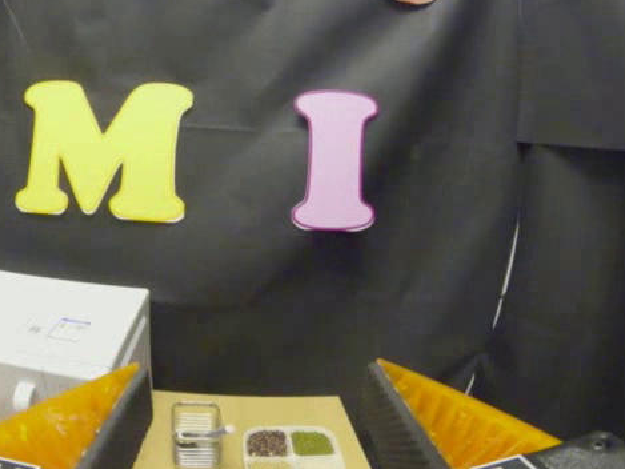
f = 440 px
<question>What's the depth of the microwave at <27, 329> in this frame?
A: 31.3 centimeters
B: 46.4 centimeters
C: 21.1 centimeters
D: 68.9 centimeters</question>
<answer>B: 46.4 centimeters</answer>
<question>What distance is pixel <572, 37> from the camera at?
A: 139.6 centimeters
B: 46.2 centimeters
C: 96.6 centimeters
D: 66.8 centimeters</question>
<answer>D: 66.8 centimeters</answer>
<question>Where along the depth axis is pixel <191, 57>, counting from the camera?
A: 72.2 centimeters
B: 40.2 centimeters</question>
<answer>A: 72.2 centimeters</answer>
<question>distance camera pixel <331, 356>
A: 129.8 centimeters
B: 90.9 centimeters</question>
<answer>B: 90.9 centimeters</answer>
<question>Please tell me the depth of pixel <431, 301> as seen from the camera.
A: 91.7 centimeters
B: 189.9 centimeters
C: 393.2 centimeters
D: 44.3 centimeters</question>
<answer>A: 91.7 centimeters</answer>
